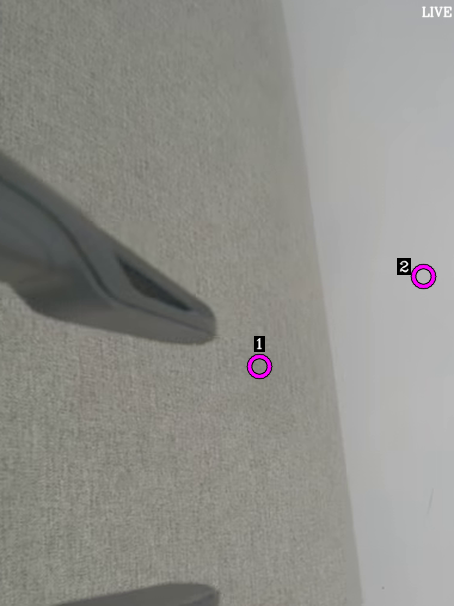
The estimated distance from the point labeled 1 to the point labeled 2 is 335 millimeters.
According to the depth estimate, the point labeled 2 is 635 millimeters from the camera.
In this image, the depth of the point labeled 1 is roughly 368 millimeters.
